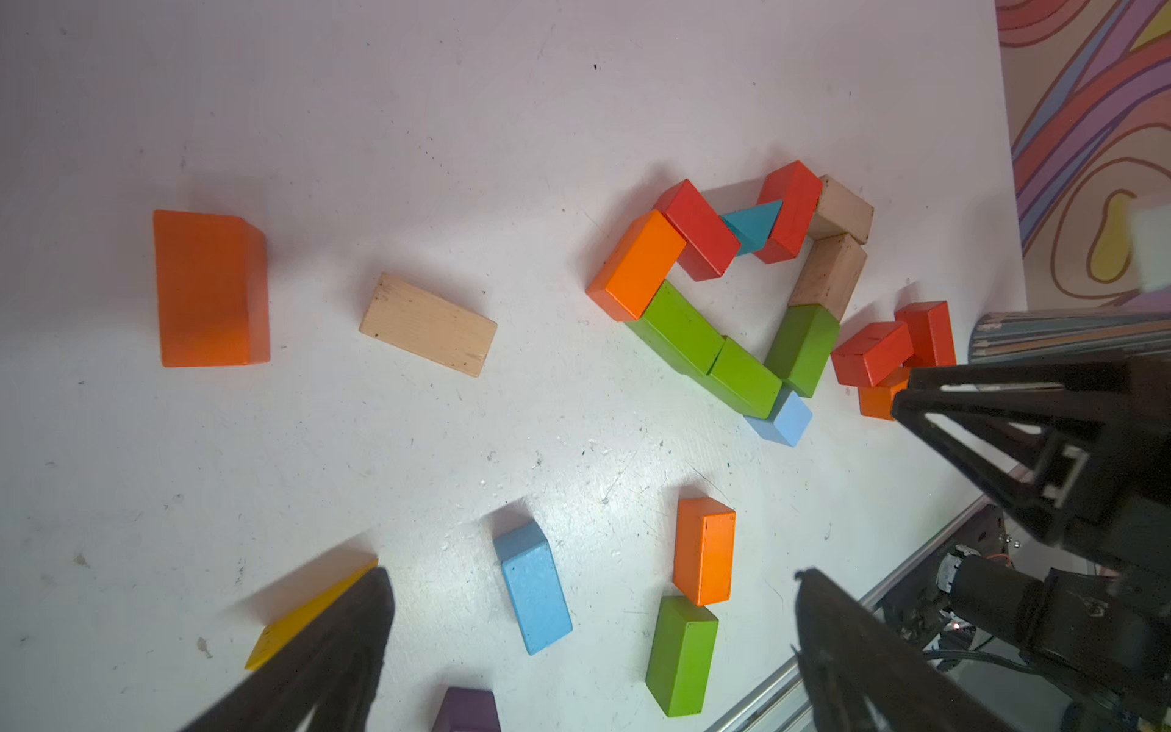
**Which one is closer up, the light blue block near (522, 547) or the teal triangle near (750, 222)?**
The light blue block is the nearer one.

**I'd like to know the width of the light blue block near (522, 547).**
I'd estimate 2.8cm.

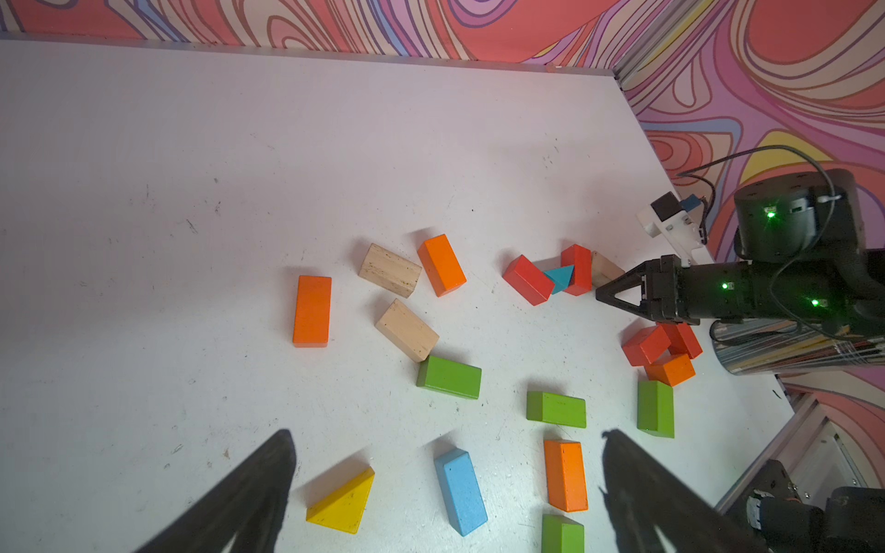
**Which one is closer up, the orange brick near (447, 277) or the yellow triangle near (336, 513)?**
The yellow triangle is the nearer one.

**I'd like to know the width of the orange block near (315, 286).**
I'd estimate 2.9cm.

